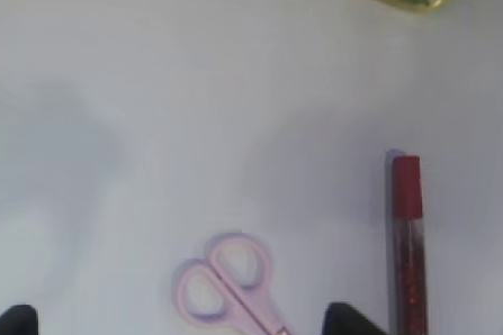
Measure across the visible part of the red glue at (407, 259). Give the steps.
Actual size ~ 1.5 cm
Edge pixels: (394, 260), (424, 259)
Size in pixels = sqrt((424 - 394)**2 + (260 - 259)**2) = 30 px
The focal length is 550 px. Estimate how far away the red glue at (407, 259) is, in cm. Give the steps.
Depth = focal length * actual size / size in pixels = 550 * 1.5 / 30 = 27.5 cm
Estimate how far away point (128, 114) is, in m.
0.278
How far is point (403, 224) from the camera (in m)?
0.282
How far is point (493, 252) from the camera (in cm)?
29.7
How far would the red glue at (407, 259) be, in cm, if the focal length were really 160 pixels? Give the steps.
Depth = focal length * actual size / size in pixels = 160 * 1.5 / 30 = 8.0 cm
